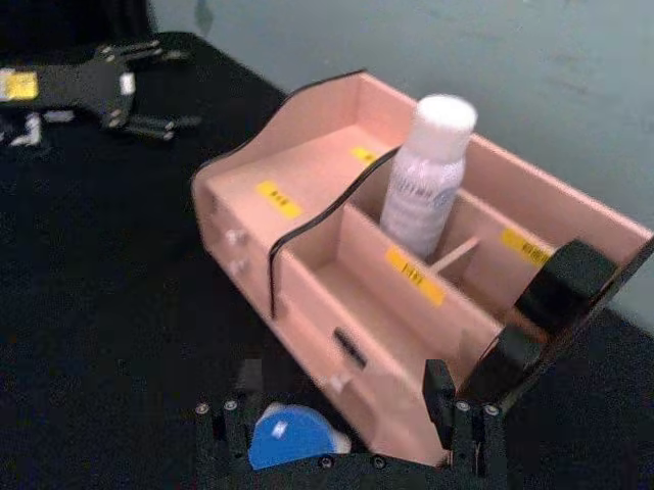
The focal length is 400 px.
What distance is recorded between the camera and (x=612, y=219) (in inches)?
10.15

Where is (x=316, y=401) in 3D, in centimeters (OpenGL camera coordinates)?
(-0.6, -11.7, -29.8)

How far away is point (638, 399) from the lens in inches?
12.42

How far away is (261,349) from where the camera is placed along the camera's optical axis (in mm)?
324

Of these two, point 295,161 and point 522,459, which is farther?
point 295,161

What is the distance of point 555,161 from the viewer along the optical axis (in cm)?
37.1

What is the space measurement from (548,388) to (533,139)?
0.223 meters

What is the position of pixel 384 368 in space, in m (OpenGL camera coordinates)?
(0.035, -0.071, -0.231)

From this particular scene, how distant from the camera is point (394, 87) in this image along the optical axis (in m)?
0.476

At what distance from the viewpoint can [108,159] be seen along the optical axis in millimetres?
479

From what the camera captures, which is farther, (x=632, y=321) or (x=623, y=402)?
(x=632, y=321)

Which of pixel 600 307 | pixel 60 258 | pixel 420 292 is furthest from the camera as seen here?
pixel 60 258

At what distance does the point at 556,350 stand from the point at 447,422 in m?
0.108

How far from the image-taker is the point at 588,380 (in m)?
0.324

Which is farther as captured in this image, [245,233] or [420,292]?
[245,233]

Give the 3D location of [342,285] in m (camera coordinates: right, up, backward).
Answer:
(0.015, -0.032, -0.320)

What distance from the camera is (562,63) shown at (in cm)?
33.1

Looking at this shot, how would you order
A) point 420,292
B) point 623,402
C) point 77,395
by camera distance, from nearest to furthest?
point 420,292
point 77,395
point 623,402

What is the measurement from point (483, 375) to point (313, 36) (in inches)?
19.32

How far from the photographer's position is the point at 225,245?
38.0 cm

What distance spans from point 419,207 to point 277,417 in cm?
15.3

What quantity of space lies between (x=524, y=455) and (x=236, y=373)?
21.6 cm

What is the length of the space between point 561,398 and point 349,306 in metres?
0.181
